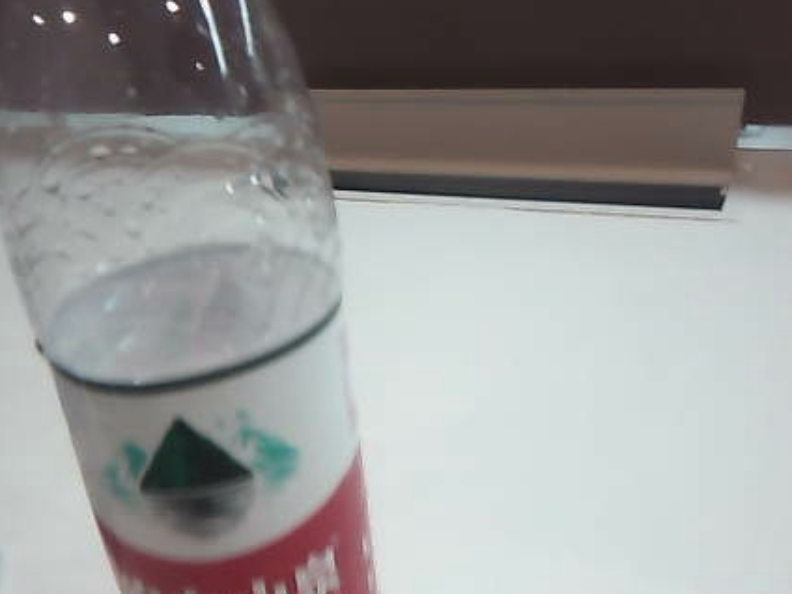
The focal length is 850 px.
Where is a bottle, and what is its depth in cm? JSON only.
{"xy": [165, 202], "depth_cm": 13.6}
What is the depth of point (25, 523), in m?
0.33
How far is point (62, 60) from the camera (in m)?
0.14
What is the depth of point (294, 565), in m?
0.17
